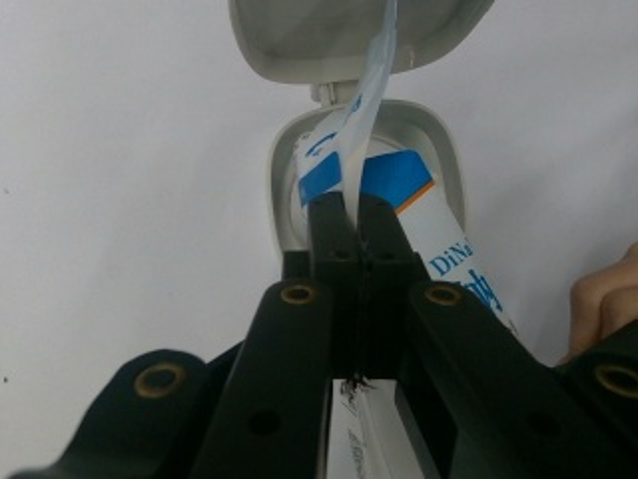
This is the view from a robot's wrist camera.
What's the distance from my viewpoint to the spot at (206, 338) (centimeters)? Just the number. 26.0
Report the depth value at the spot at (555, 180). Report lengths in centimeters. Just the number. 27.2
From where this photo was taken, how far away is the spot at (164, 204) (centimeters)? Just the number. 26.3
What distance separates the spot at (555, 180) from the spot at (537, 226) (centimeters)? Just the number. 3.2
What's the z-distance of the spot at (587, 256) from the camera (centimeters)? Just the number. 27.0
